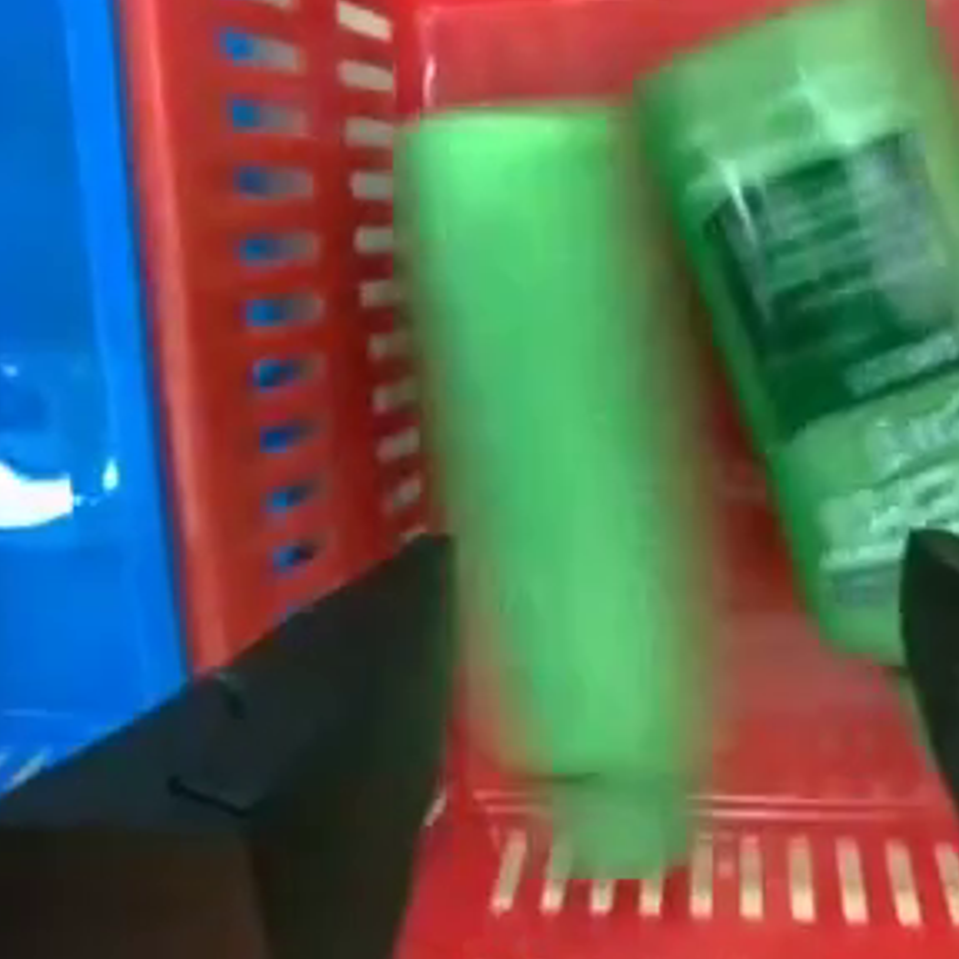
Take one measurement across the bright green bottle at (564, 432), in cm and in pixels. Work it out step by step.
True size ≈ 10.1 cm
Opposite edges: (520, 103), (625, 876)
Apparent size = √((625 − 520)² + (876 − 103)²) = 780 px
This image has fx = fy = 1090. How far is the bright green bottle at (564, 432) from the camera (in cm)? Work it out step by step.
Depth = focal length × true size / apparent size = 1090 × 10.1 / 780 = 14.1 cm
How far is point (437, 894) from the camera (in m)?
0.154
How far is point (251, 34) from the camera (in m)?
0.115
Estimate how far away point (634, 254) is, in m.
0.130
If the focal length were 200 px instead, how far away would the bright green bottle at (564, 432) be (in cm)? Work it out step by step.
Depth = focal length × true size / apparent size = 200 × 10.1 / 780 = 2.6 cm
